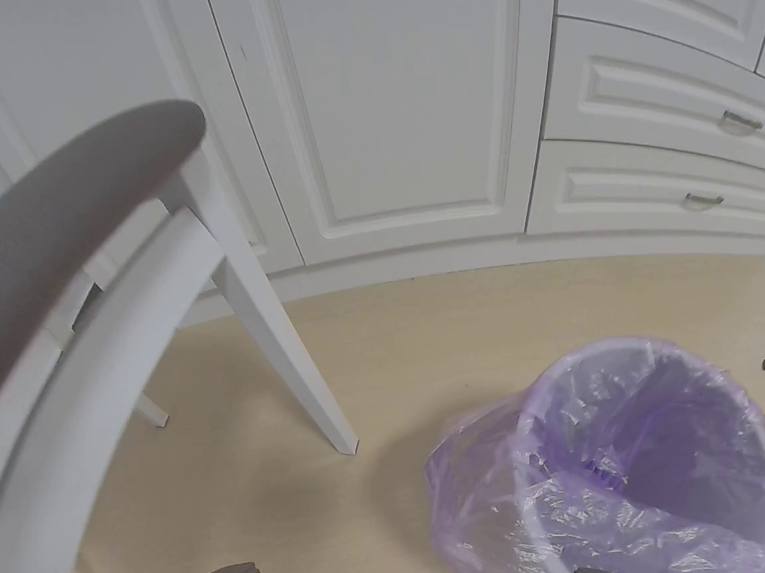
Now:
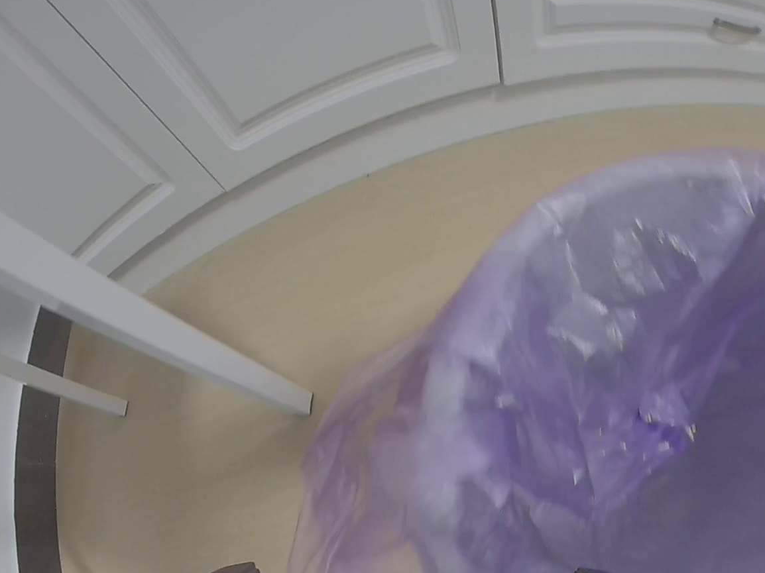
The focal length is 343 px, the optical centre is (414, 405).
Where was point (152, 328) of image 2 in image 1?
[305, 367]
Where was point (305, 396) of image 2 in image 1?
[354, 440]
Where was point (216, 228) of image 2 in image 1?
[283, 291]
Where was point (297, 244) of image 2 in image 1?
[352, 321]
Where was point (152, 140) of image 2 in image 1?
[266, 210]
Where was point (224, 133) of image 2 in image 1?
[322, 224]
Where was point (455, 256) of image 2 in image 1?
[475, 356]
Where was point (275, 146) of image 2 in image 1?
[355, 243]
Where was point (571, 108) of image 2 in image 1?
[568, 254]
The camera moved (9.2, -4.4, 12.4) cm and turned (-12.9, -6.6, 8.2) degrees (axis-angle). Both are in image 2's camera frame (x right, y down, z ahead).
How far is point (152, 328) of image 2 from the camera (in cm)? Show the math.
Same point in image 1: (305, 367)
Lens distortion: too large to triangulate
Estimated depth ~ 18.4 cm
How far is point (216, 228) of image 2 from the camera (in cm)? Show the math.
Same point in image 1: (283, 291)
Lens distortion: too large to triangulate
Estimated depth ~ 46.3 cm
